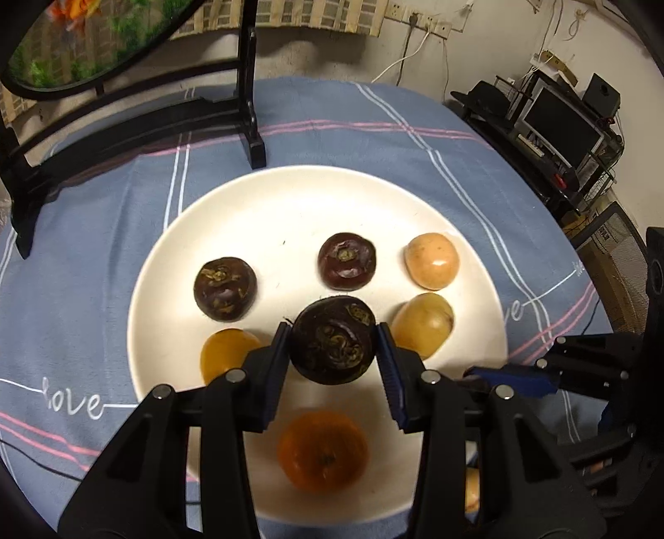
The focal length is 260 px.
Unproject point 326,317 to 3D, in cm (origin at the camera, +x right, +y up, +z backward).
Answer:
(-0.2, -2.4, -10.9)

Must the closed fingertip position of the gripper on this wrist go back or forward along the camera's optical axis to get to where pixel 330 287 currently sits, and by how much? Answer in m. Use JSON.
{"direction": "forward", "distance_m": 0.048}

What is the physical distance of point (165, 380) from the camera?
11.3cm

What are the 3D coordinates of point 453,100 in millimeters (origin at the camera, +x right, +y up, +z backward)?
(623, 831, -994)

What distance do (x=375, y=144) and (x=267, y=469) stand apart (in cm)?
33.4

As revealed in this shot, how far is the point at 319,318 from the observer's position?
0.11m

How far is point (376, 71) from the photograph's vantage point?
0.81 metres

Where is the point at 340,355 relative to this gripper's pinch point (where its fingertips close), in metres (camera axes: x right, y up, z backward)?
(0.004, -0.004, 0.028)

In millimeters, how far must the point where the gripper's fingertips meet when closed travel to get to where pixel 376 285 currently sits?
71

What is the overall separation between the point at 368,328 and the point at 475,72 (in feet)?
4.67

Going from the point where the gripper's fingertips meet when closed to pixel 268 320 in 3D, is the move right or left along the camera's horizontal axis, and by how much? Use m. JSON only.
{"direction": "left", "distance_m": 0.041}

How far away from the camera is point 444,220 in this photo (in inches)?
8.03

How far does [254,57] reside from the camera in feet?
0.64

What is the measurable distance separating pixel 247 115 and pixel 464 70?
1233 mm

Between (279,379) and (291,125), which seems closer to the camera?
(279,379)

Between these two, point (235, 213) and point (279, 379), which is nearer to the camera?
point (279, 379)

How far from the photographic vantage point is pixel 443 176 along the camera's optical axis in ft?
0.92

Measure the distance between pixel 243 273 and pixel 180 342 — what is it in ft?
0.21

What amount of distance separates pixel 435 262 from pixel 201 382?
0.18 meters

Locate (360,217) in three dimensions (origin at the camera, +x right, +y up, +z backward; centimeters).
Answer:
(2.4, 3.9, -21.5)

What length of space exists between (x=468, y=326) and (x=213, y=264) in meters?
0.19

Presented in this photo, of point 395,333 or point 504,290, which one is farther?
point 504,290

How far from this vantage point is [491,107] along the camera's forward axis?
0.79 meters

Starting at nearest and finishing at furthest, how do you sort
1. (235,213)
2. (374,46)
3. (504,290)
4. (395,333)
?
1. (395,333)
2. (235,213)
3. (504,290)
4. (374,46)

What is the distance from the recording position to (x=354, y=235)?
180 millimetres

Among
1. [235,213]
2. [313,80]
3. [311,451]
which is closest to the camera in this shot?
[311,451]

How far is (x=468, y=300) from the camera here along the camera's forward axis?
184 mm
